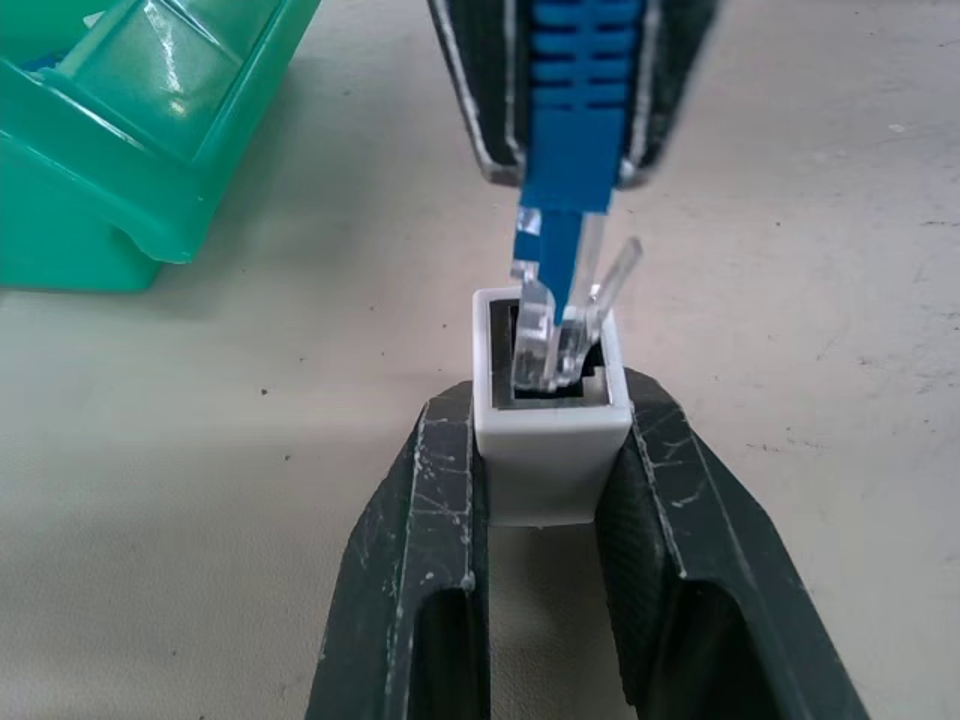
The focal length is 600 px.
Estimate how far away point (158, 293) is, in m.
0.12
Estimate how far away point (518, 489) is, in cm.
7.9
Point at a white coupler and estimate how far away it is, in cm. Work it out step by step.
Position in the image: (549, 434)
Endpoints: (474, 407), (632, 407)
Apparent size = 632 - 474 = 158 px
Actual size ~ 1.9 cm
Distance = focal length * actual size / apparent size = 600 * 1.9 / 158 = 7.2 cm
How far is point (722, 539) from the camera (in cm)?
6.1
